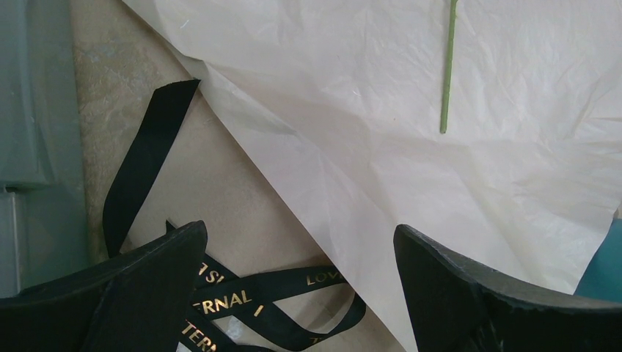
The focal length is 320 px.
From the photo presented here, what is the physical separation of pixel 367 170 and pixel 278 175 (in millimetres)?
79

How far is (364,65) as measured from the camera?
0.29m

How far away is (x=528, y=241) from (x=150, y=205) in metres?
0.31

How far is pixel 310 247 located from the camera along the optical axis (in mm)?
267

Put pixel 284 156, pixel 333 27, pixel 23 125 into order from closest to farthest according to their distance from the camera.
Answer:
1. pixel 23 125
2. pixel 284 156
3. pixel 333 27

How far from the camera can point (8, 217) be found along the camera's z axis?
0.400 feet

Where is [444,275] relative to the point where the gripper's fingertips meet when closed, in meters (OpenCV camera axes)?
(0.045, 0.004, -0.056)

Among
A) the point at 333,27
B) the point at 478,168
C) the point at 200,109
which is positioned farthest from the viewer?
the point at 478,168

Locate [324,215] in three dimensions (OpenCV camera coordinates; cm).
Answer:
(0.7, 2.7, 22.5)

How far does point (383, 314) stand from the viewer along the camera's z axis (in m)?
0.22

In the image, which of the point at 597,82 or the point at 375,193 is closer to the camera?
the point at 375,193

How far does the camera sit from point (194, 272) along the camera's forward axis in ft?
0.43

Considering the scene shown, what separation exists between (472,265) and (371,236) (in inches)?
5.65

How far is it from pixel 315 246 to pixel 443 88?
19.8 cm

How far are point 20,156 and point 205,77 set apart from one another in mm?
129

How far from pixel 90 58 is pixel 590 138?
1.631 ft

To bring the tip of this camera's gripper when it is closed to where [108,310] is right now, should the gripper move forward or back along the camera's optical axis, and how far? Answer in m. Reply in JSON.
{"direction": "back", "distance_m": 0.072}

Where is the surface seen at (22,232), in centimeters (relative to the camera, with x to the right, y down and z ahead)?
(-12.0, 2.3, 12.8)

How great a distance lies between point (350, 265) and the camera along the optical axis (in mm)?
220

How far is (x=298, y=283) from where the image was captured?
260 mm

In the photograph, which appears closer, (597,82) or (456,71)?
(456,71)

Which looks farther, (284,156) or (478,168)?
(478,168)

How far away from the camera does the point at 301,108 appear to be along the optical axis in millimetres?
268

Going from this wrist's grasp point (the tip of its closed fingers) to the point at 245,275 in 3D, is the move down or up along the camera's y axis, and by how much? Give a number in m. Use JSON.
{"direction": "down", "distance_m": 0.054}

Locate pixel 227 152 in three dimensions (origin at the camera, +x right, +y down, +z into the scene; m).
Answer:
(-0.070, -0.020, 0.254)

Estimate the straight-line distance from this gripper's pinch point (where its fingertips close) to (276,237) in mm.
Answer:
117

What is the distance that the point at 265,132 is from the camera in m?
0.23
